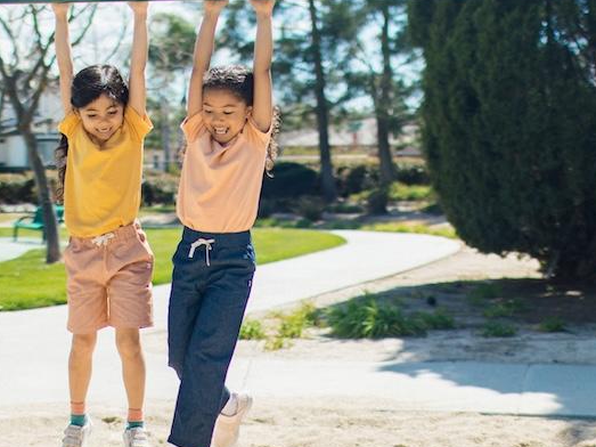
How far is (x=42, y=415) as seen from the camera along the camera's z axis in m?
6.69

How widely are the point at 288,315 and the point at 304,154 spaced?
123 ft

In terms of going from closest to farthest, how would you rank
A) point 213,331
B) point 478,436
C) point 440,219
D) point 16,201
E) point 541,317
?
point 213,331, point 478,436, point 541,317, point 440,219, point 16,201

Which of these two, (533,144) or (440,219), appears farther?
(440,219)

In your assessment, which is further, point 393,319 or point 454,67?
point 454,67

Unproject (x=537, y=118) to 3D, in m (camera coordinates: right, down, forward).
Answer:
(2.30, -1.01, 11.17)

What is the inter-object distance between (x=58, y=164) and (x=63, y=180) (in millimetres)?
62

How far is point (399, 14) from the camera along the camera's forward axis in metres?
31.1

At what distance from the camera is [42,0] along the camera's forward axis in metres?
3.80

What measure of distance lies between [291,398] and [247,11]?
26.8 meters

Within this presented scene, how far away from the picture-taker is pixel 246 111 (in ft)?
12.5

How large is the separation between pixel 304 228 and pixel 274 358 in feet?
53.1

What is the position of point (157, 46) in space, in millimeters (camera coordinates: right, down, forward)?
(-2947, -3724, 24202)

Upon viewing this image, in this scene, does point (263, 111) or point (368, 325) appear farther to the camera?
point (368, 325)

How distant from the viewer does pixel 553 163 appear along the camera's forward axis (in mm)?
11195

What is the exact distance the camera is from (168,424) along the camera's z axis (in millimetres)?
6402

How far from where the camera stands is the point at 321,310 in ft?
35.2

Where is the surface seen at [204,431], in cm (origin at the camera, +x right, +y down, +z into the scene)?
(-30, 66, 369)

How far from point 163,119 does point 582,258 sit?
31.4m

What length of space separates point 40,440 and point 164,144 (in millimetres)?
37672

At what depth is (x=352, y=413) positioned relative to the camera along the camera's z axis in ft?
22.0

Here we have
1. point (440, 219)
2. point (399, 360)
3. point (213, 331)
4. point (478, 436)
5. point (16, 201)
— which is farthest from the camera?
point (16, 201)

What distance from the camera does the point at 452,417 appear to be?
6570 millimetres
